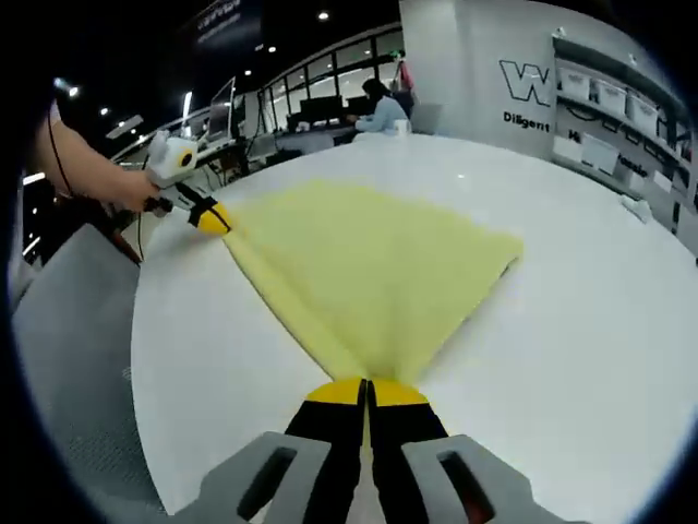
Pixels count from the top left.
range to the spot at pixel (223, 390):
119 millimeters
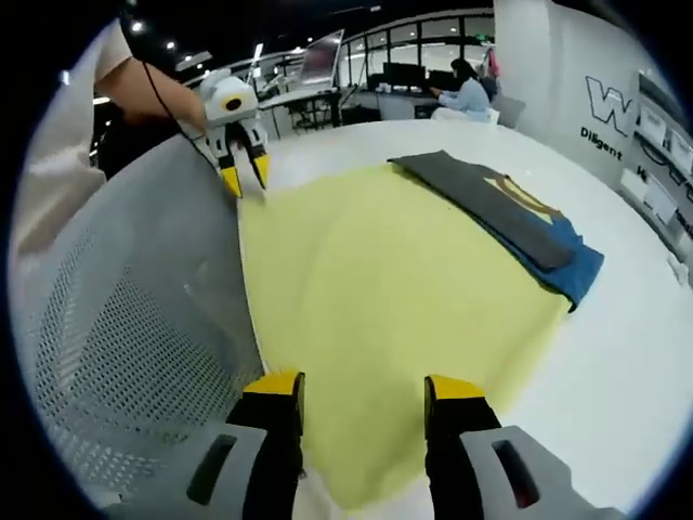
range to the spot at pixel (388, 101):
1937 millimeters
